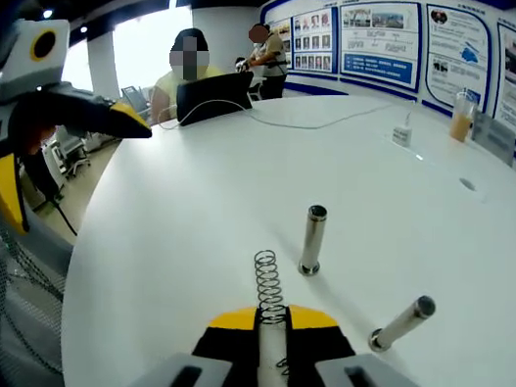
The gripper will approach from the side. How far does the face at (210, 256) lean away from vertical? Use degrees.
90 degrees
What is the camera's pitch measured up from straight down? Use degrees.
55 degrees
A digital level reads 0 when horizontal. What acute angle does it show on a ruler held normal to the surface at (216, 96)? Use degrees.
13 degrees
